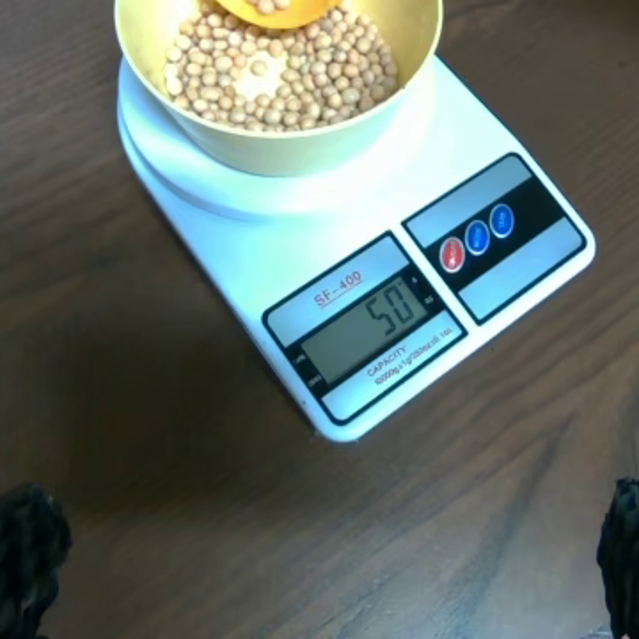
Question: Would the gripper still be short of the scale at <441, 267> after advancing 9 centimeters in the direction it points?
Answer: yes

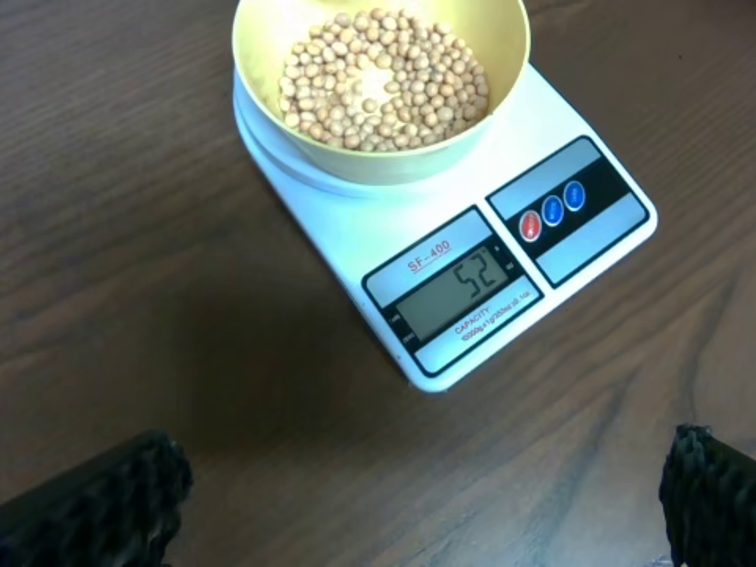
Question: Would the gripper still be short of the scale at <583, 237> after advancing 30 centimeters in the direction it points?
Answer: no

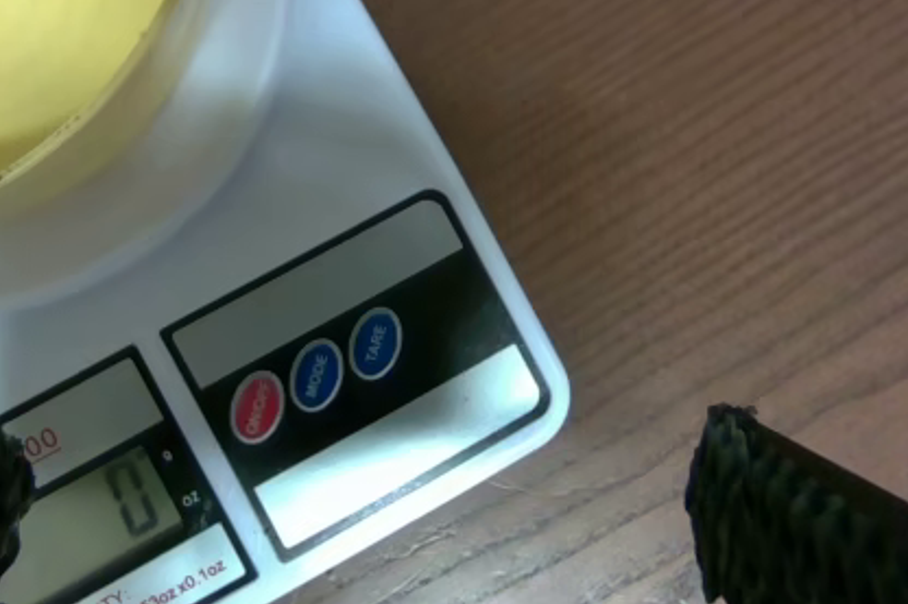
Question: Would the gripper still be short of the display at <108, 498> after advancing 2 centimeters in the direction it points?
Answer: yes

